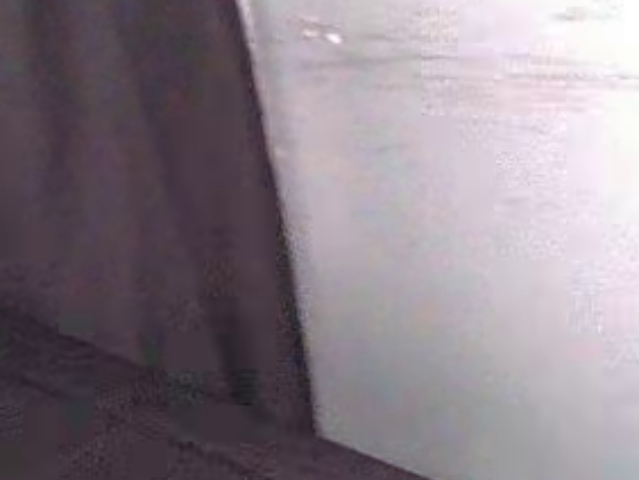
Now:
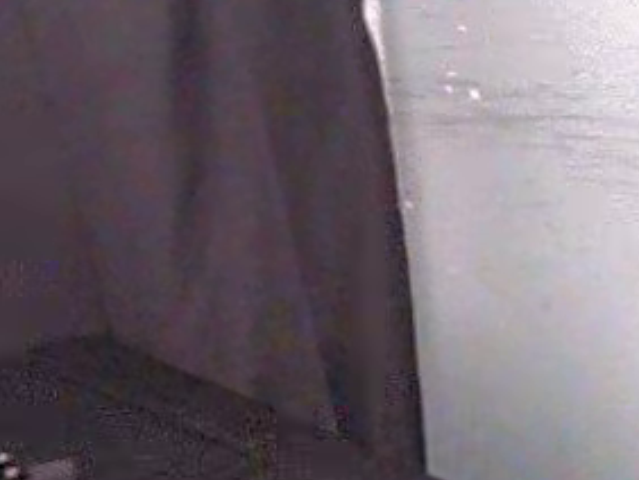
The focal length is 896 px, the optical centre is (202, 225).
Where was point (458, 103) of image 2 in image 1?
[319, 47]
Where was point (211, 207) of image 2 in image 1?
[80, 164]
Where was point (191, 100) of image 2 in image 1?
[51, 56]
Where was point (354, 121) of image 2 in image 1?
[218, 70]
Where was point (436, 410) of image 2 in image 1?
[320, 356]
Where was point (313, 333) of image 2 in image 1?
[193, 286]
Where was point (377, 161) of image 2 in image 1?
[243, 110]
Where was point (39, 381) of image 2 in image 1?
out of view
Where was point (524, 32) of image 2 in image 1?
out of view
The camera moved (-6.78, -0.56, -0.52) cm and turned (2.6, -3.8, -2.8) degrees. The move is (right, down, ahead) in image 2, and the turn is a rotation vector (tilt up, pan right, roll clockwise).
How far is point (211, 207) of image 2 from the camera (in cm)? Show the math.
Same point in image 1: (80, 164)
Lens distortion: small
Corrected for the turn = (80, 164) rotated by (-2.6, 3.8, 2.8) degrees = (142, 201)
Disparity in x = 142 - 211 = -69 px
Pixels from centre = 142 - 202 = -60 px
Depth = (focal length * move right - pixels from centre * move ahead) / disparity = (896 * (-6.78) - (-60) * (-0.52)) / (-69) = (-6074.88 - 31.2) / (-69) = -6106.08 / (-69) = 88.5 cm
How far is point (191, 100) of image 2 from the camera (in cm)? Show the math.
Same point in image 1: (51, 56)
Lens distortion: small
Corrected for the turn = (51, 56) rotated by (-2.6, 3.8, 2.8) degrees = (120, 93)
Disparity in x = 120 - 191 = -71 px
Pixels from centre = 120 - 202 = -82 px
Depth = (focal length * move right - pixels from centre * move ahead) / disparity = (896 * (-6.78) - (-82) * (-0.52)) / (-71) = (-6074.88 - 42.64) / (-71) = -6117.52 / (-71) = 86.2 cm
